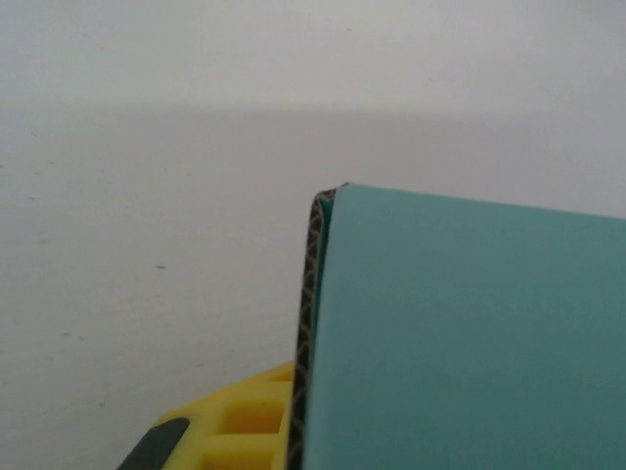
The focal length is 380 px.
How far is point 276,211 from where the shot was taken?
14.3 cm

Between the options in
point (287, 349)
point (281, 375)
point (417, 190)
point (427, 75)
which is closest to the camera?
point (281, 375)

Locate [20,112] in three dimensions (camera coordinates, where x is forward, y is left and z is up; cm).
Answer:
(11.7, 8.9, 3.8)

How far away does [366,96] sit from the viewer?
0.597 feet

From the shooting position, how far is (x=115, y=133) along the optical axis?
127 mm

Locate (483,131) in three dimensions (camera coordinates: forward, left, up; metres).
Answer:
(0.212, -0.097, 0.057)

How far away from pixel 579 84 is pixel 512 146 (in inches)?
4.62

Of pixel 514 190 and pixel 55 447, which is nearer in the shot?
pixel 55 447

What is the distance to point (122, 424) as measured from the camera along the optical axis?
103 mm

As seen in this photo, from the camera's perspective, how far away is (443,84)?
210 mm

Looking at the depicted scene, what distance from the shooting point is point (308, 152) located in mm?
158

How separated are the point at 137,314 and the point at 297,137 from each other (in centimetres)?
9.0

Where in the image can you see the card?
(469,333)

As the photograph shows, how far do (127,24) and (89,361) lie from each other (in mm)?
119

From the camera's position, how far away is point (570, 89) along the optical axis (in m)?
0.271

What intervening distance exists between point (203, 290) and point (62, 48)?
0.095 metres

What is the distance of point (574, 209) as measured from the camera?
22.4cm

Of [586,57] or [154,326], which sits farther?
[586,57]
